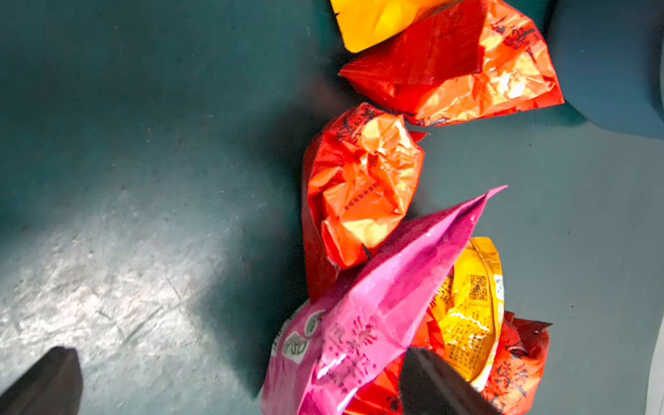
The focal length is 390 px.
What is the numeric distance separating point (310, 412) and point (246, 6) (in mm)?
146

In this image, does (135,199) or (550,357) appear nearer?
(135,199)

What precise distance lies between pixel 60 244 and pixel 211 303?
0.216ft

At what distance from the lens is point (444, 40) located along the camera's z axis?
0.535 feet

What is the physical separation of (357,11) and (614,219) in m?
0.370

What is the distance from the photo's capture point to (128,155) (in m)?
0.125

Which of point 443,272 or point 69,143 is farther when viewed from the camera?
point 443,272

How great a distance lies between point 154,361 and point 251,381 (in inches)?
2.01

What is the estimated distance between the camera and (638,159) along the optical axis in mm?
437

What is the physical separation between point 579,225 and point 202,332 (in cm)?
34.0

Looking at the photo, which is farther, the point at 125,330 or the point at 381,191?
the point at 381,191

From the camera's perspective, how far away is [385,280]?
17.2cm

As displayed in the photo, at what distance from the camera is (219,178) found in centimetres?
15.1

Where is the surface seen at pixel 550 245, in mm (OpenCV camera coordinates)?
(165, 25, 357)

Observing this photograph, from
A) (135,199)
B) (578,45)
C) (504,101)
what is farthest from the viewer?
(578,45)

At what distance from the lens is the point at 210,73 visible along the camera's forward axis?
0.450 ft

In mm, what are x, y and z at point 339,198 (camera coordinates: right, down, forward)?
(1, -4, 159)

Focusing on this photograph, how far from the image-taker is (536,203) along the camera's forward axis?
1.070 feet

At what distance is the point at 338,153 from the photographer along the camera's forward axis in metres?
0.158

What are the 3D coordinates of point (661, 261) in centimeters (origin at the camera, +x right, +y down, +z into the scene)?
(36.3, 5.2, 54.9)

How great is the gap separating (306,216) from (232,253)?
0.115 ft

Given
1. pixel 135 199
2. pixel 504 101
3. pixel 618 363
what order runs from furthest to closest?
pixel 618 363, pixel 504 101, pixel 135 199

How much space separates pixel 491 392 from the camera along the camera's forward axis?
263 mm
